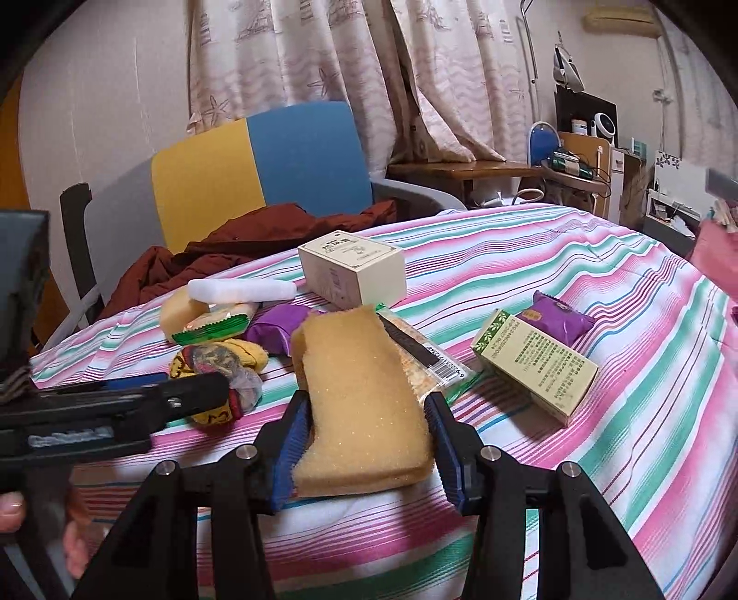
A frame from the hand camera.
**Question:** Tell me if the green box @ (540, 360) is farther away than the barcoded snack pack @ (429, 360). Yes or no?
**Answer:** No.

**Question:** Tell me if point (152, 256) is farther away than the yellow sponge @ (360, 393). Yes or no?
**Answer:** Yes.

**Question:** Tell me if the purple wrapper @ (277, 328) is farther away than the purple packet @ (554, 319). Yes or no?
**Answer:** Yes.

**Question:** Tell me if point (199, 487) is farther away than the sock @ (217, 365). Yes or no?
**Answer:** No.

**Question:** Tell me if point (258, 360) is farther away than the red-brown garment @ (258, 236). Yes or no?
**Answer:** No.

